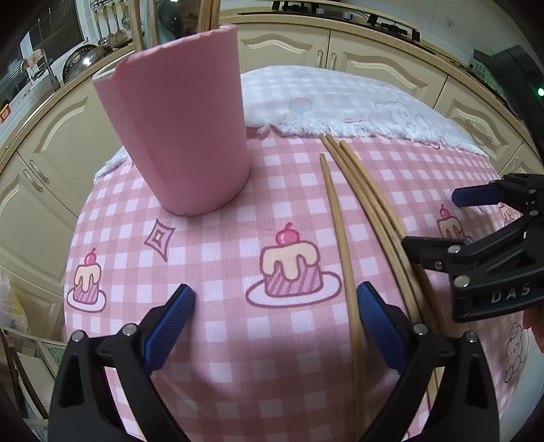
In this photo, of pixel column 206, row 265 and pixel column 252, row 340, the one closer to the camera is pixel column 252, row 340.
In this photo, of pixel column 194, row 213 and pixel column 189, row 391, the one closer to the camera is pixel column 189, row 391.
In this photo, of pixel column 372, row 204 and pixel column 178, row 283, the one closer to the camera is pixel column 178, row 283.
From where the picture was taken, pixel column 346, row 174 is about 6.0 inches away.
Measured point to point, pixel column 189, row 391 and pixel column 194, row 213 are 4.5 inches apart.
